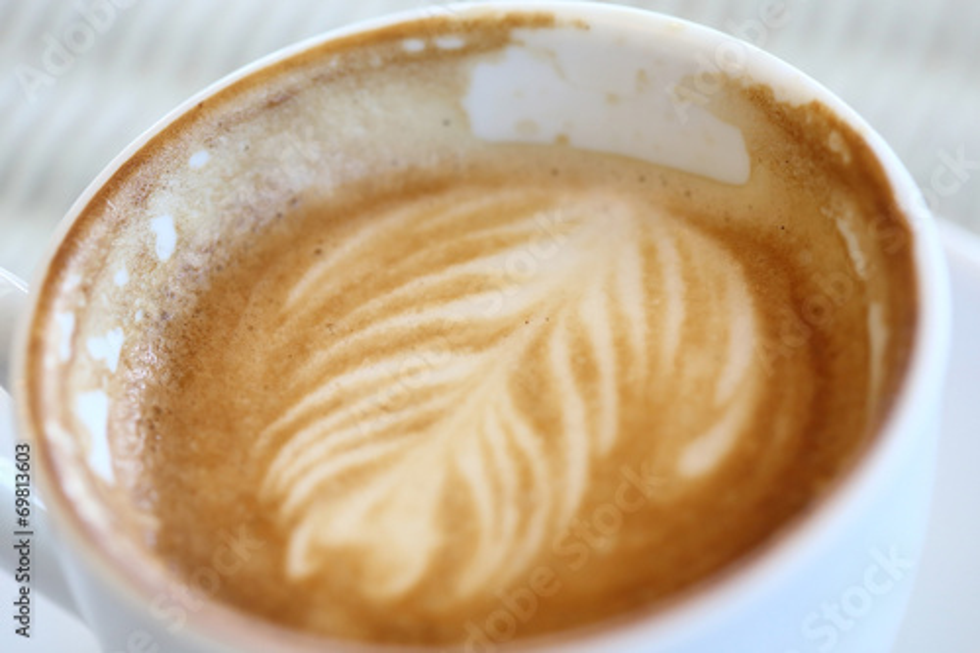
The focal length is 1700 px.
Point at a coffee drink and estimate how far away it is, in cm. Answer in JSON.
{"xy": [461, 351], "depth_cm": 16.5}
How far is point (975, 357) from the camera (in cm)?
17.7
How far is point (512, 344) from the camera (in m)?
0.165
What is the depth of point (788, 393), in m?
0.155
